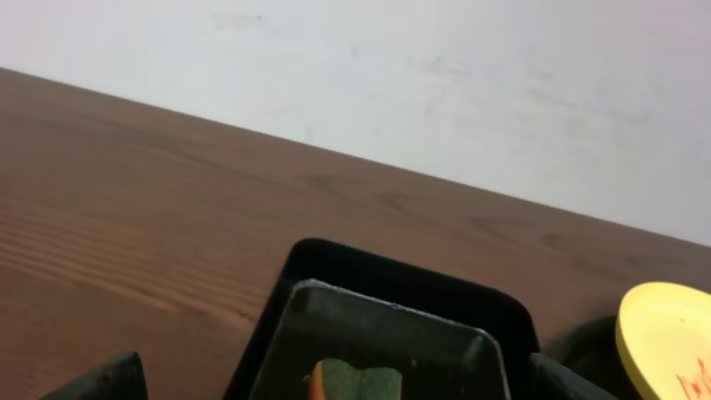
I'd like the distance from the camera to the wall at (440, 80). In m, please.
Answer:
0.564 metres
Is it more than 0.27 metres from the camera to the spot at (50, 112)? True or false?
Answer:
true
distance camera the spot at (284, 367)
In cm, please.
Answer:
28.6 centimetres
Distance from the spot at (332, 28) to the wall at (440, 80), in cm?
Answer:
14.5 centimetres
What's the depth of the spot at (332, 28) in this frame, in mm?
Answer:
542 millimetres
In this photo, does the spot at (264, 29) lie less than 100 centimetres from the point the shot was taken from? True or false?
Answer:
true
